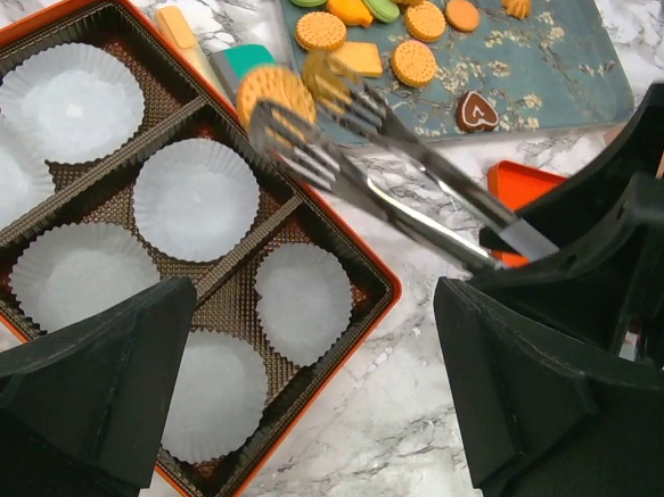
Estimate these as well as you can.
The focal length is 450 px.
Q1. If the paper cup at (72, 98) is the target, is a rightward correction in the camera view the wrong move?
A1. yes

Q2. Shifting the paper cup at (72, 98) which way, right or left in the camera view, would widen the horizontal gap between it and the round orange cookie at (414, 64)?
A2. left

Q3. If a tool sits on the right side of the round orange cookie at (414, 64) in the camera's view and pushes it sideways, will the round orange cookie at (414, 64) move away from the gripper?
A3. no

